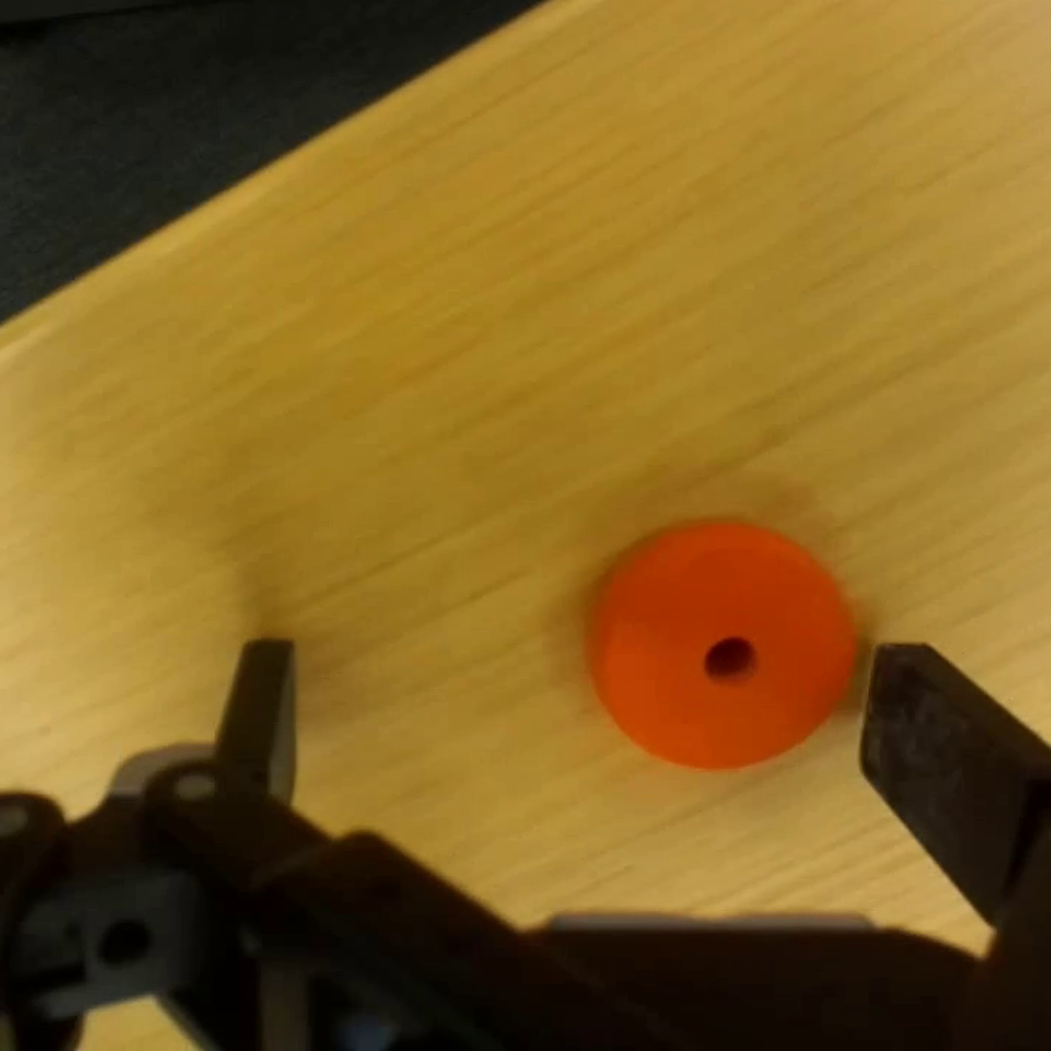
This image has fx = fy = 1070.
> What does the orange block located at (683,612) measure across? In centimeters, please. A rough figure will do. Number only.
4
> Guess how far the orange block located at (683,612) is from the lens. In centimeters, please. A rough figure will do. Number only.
15
